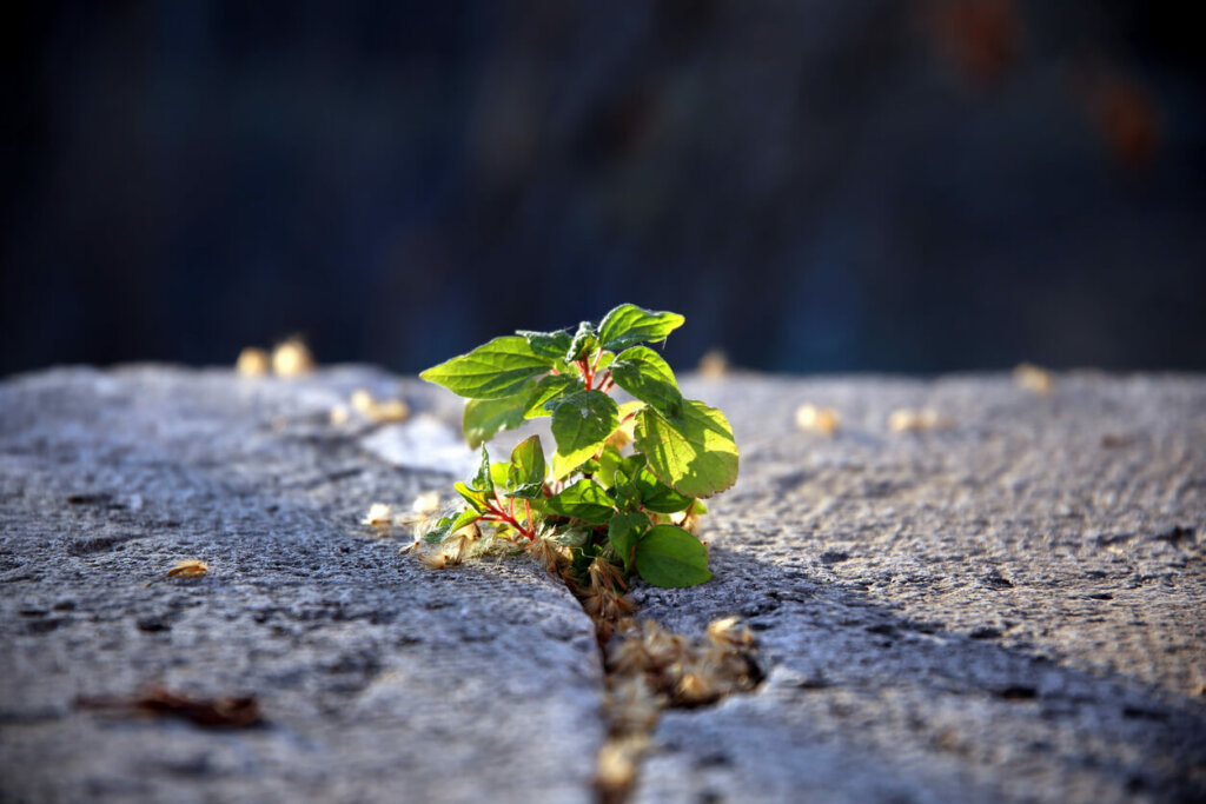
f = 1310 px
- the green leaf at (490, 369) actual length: 0.029 m
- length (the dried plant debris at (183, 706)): 0.033 m
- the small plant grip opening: 0.073 m
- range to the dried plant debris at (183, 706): 0.232 m
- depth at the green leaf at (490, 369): 0.295 m
